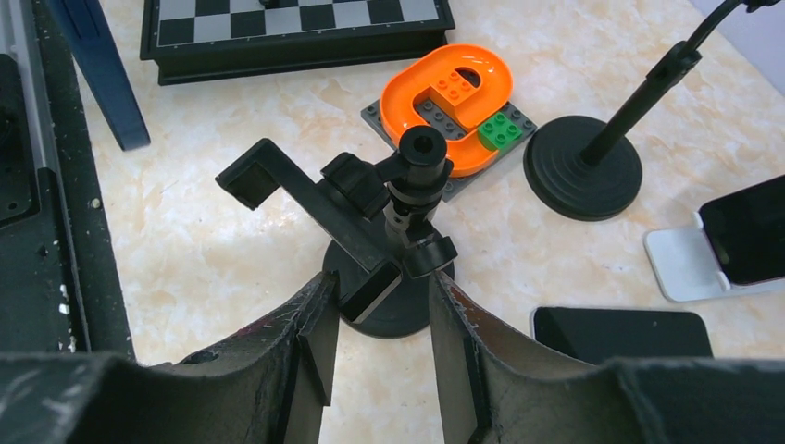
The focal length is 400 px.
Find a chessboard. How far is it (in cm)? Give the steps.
Position in the image: (374, 30)
Opposite edges: (142, 42), (444, 42)
Size in the image = 444 − 142 = 302 px
Real size ≈ 31.0 cm
Depth = focal length × real size ÷ size in the image = 400 × 31.0 ÷ 302 = 41.1 cm
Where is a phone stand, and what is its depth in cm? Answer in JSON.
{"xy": [688, 272], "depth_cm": 35.3}
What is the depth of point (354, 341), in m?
0.330
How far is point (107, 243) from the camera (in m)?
0.361
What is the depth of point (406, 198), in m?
0.166
